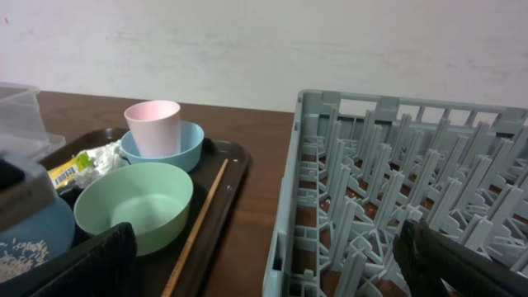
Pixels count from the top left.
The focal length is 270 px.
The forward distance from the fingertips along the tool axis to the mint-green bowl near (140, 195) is 0.21m.
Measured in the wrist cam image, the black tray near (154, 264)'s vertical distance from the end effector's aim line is 0.14m down.
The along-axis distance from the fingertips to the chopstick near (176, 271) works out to 0.11m.
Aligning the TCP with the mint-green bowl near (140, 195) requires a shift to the left.
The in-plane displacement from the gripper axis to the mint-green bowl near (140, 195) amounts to 0.16m left and 0.13m down.
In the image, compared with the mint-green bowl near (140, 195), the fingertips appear lower.
